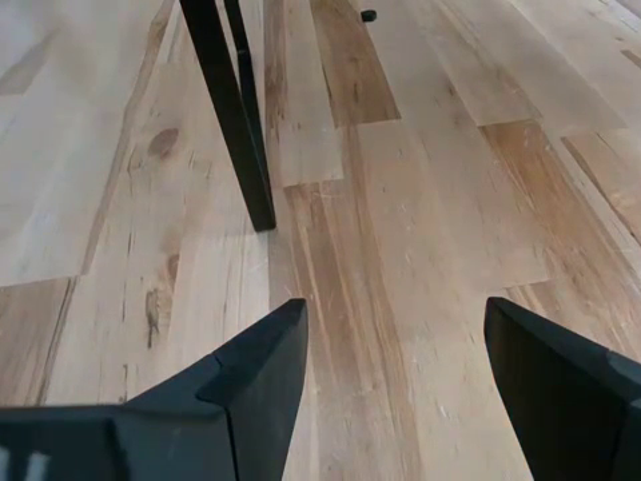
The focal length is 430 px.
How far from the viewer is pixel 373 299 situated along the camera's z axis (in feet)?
0.60

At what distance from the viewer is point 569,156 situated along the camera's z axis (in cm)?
22.9

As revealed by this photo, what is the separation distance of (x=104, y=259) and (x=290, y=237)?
8.9 centimetres

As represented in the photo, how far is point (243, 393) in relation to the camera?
6.3 centimetres

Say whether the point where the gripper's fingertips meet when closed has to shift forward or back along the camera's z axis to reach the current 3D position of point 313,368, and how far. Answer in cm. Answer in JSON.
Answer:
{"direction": "forward", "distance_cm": 6.0}

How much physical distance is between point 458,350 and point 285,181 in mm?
129

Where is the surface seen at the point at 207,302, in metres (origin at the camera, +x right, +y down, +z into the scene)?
(-0.048, 0.027, 0.193)

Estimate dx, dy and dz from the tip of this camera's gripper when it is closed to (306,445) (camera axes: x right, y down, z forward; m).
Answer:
(-0.025, 0.052, 0.041)

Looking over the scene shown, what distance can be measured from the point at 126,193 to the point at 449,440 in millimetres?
206

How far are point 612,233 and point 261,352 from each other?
0.621ft

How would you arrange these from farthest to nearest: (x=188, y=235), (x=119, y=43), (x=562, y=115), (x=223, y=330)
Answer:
(x=119, y=43) → (x=562, y=115) → (x=188, y=235) → (x=223, y=330)

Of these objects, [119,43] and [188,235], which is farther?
[119,43]

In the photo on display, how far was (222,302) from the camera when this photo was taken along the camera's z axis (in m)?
0.19

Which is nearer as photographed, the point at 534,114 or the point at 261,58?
the point at 534,114

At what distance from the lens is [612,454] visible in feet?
0.19

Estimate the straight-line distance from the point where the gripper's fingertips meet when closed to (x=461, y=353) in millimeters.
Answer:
70

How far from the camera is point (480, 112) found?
26.4 centimetres

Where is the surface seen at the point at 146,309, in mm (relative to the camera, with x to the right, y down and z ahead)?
(-75, 30, 195)

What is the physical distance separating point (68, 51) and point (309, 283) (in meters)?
0.32

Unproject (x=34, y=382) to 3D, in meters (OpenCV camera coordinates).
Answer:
(-0.111, 0.055, 0.178)

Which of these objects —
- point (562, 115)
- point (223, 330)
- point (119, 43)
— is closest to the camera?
point (223, 330)

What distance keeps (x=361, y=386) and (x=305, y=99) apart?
200mm

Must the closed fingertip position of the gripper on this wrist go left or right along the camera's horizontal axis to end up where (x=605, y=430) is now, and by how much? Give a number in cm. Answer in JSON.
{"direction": "right", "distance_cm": 2.1}

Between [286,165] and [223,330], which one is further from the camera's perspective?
[286,165]

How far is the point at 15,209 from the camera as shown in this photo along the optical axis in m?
0.25

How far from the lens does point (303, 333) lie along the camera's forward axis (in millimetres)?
97

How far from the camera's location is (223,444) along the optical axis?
2.24 inches
